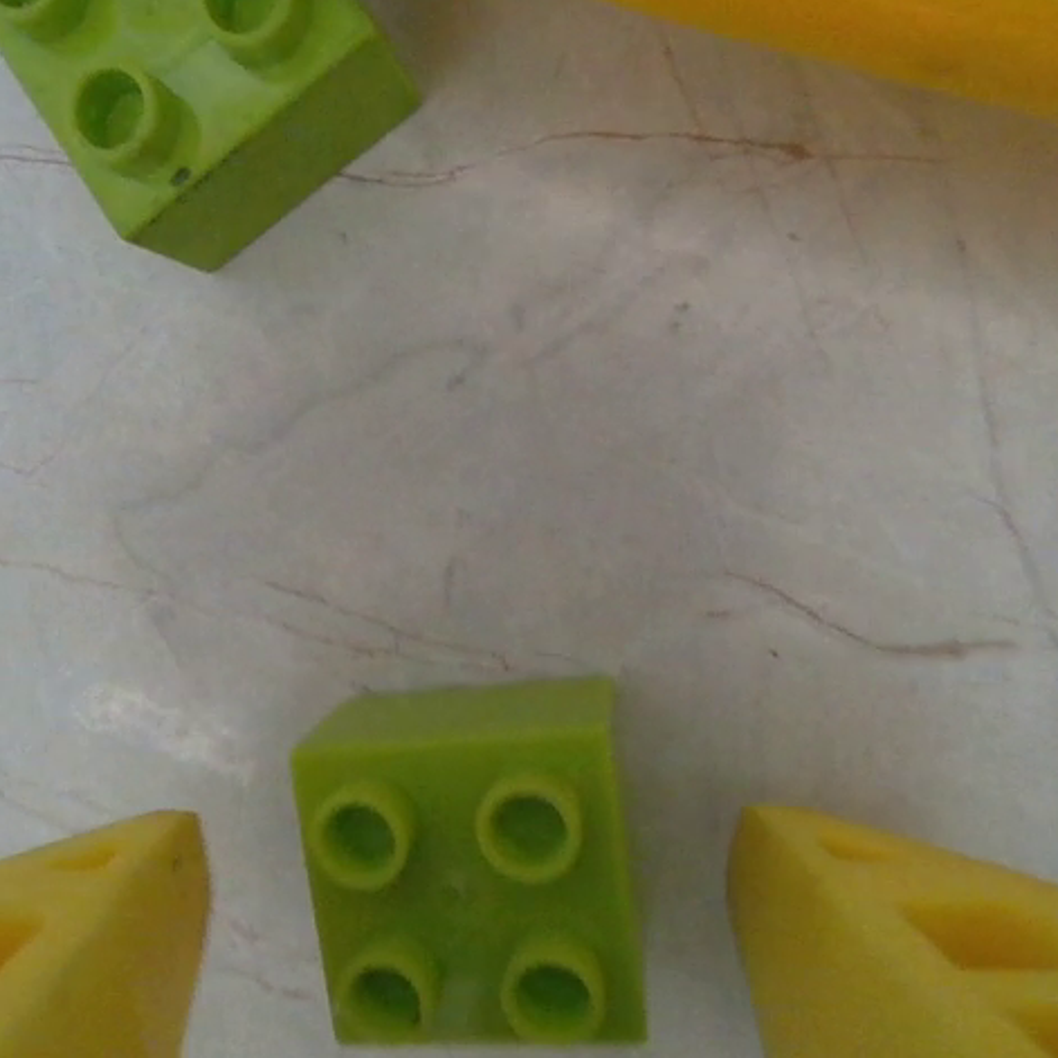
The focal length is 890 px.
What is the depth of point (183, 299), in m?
0.105
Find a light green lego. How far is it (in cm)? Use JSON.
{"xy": [472, 877], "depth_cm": 8.4}
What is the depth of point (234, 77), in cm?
8.1
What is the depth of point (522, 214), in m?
0.096
